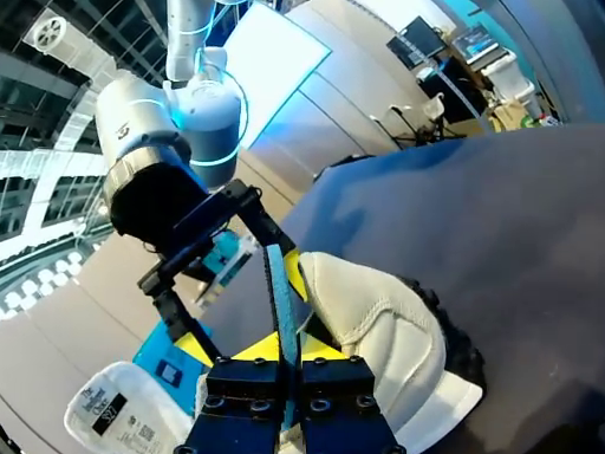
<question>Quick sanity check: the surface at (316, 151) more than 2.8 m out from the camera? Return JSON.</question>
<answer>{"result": false}</answer>
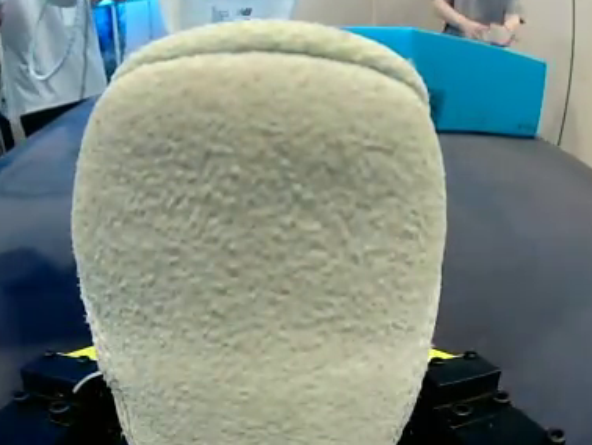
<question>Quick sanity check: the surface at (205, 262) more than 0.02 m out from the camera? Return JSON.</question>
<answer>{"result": true}</answer>
